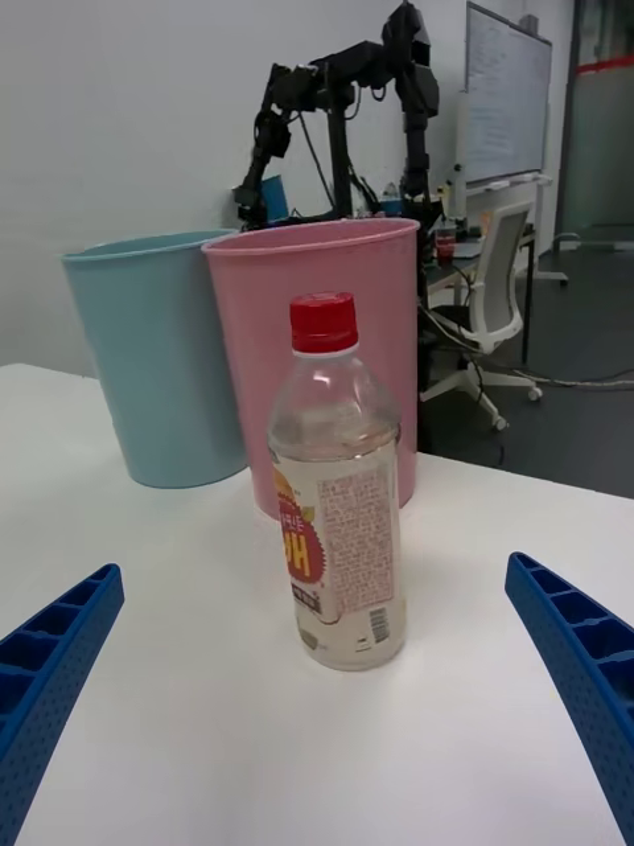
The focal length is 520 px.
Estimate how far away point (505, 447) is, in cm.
212.8
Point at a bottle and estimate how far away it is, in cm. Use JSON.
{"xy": [333, 442], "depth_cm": 23.8}
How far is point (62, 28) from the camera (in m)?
1.404
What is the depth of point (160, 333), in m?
0.433
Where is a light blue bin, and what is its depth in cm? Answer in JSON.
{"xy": [152, 327], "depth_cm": 43.0}
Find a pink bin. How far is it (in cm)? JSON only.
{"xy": [254, 286], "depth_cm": 33.9}
